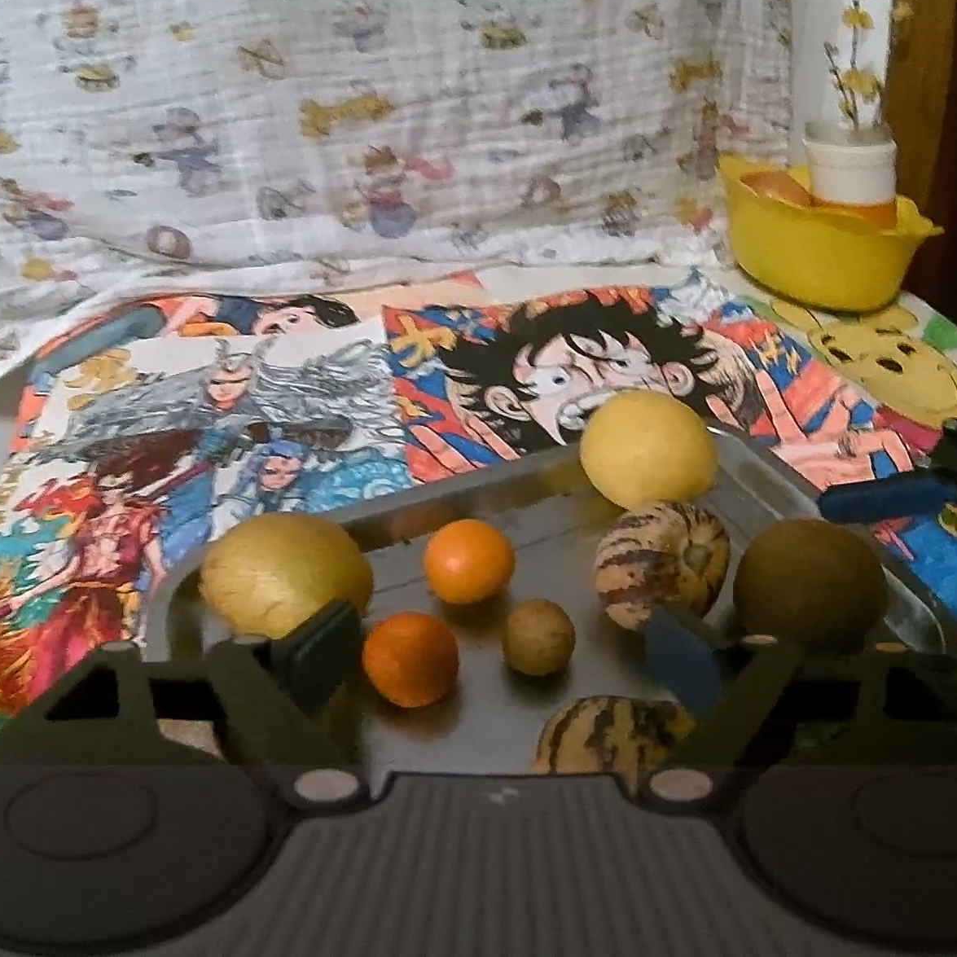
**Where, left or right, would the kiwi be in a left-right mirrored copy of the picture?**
left

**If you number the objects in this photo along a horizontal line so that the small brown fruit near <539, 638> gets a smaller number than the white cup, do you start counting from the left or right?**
left

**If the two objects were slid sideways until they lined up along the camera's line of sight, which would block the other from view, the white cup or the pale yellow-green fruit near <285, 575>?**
the pale yellow-green fruit

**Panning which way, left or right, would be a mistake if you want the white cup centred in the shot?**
left

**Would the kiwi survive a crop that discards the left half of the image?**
yes

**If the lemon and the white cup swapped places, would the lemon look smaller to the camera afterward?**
yes

